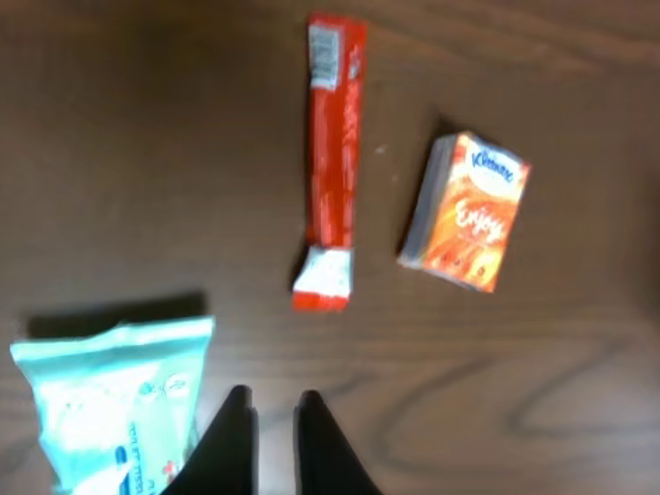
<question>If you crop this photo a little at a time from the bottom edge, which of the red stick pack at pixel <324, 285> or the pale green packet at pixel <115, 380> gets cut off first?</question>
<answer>the pale green packet</answer>
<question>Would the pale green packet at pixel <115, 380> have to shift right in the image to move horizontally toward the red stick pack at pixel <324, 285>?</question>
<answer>yes</answer>
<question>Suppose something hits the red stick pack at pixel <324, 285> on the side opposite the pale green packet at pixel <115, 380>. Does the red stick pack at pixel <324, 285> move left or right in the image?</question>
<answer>left</answer>
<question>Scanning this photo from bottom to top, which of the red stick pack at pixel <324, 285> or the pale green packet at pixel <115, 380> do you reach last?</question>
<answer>the red stick pack</answer>
